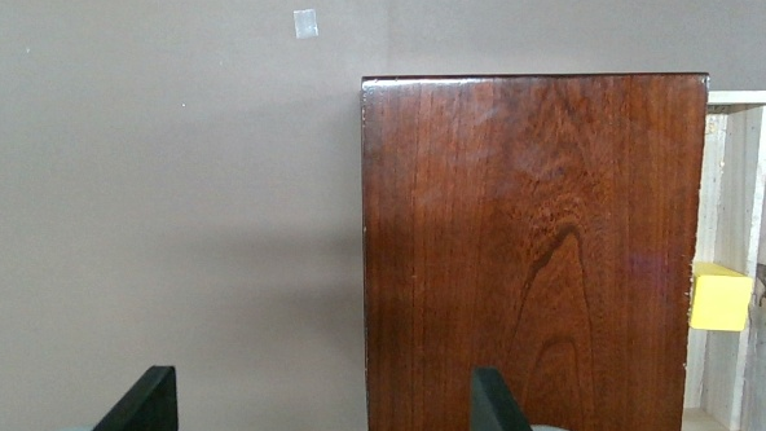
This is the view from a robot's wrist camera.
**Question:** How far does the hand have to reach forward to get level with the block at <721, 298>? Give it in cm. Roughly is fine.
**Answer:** 26cm

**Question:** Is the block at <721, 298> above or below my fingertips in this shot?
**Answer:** above

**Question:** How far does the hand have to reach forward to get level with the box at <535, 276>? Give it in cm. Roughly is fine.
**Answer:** 22cm

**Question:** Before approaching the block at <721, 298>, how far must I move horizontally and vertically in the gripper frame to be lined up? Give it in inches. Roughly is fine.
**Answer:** 13in right, then 2in down

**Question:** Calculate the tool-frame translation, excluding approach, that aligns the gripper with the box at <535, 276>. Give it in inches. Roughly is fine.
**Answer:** 6in right, then 1in down

